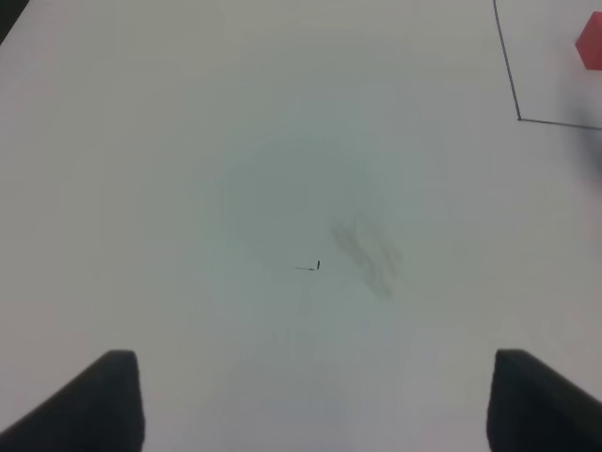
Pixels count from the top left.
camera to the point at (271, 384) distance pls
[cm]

Around 35.7 cm.

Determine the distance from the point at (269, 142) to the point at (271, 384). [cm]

~21.9 cm

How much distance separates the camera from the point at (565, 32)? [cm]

I'd say 64.7 cm.

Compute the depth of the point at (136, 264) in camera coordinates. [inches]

That's 16.0 in.

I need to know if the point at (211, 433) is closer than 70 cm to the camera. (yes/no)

yes

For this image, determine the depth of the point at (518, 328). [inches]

I'd estimate 15.7 in.

